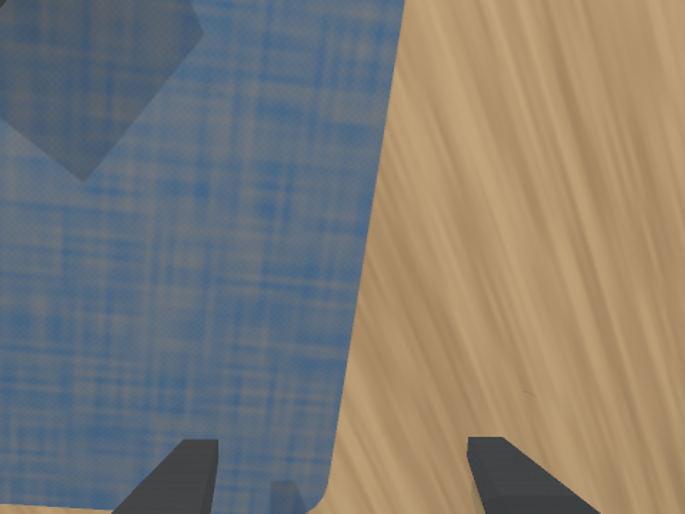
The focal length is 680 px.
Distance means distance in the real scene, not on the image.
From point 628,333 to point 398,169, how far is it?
0.089 metres

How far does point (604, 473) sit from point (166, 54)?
0.186 meters

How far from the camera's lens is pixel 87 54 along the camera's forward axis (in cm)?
16.8

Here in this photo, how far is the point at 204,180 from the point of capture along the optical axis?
18.1 cm

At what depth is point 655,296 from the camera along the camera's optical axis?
0.208 m

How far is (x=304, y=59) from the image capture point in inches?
6.86

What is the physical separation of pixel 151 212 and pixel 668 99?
14.3cm

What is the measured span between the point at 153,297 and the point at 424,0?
0.107 m

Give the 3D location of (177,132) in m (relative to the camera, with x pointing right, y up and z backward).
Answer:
(-0.043, 0.033, -0.176)

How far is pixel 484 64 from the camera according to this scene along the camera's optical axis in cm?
18.1

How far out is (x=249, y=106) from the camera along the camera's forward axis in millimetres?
176

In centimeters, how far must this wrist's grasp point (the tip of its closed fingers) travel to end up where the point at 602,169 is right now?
10.7

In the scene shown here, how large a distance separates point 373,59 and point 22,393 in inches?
5.40

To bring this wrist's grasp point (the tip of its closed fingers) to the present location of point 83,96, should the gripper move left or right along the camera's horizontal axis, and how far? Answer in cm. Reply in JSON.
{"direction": "left", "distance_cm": 6.6}

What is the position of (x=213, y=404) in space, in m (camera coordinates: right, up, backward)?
(-0.039, -0.044, -0.203)

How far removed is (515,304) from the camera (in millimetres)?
204

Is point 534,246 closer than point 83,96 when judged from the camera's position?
No

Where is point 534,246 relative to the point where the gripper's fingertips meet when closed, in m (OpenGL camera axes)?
(0.055, 0.044, -0.050)

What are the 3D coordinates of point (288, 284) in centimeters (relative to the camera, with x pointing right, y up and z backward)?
(-1.5, -0.8, -19.3)

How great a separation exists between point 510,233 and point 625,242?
0.034 meters

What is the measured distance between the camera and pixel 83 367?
0.194 m

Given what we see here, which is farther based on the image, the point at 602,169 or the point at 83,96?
the point at 602,169

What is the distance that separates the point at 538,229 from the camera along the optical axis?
7.77 inches
